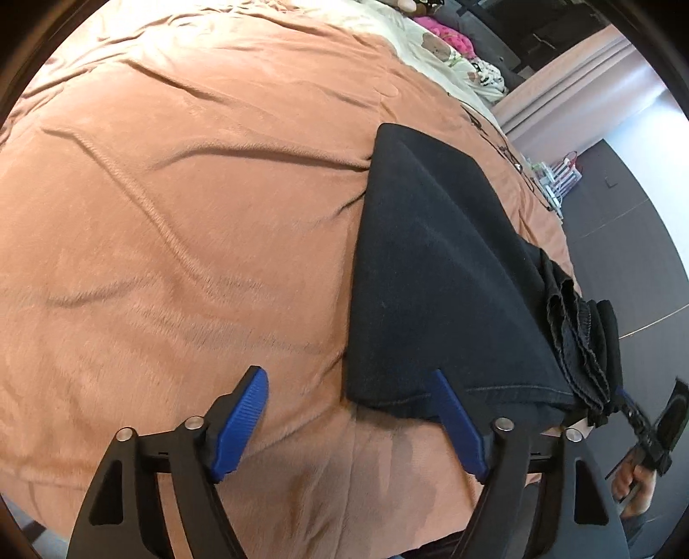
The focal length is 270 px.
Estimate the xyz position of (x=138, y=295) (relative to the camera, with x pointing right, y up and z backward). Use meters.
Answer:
(-0.095, 0.001, -0.095)

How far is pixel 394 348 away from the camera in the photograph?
0.139m

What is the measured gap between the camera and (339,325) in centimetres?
14.5

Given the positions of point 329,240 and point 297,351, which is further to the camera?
point 329,240

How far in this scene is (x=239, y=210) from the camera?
0.454ft

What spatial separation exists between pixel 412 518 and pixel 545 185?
176.0cm

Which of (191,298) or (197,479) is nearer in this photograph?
(197,479)

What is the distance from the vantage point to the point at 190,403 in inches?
3.64

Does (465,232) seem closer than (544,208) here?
Yes

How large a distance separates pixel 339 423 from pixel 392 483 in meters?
0.053

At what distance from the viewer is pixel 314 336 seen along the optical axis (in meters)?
0.135

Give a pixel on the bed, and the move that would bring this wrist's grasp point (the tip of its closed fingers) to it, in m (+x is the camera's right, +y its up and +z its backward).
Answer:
[172,215], offset (-0.092, 0.079, 0.015)

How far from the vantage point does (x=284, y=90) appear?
0.210 metres

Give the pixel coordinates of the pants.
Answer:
[431, 275]

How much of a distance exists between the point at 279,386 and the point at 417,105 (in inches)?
19.09

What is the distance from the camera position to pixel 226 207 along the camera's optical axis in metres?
0.134

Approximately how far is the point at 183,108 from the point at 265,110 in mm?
73

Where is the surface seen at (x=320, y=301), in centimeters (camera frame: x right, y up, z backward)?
(-1.3, -0.3, -14.4)

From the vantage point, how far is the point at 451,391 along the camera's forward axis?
0.287 feet
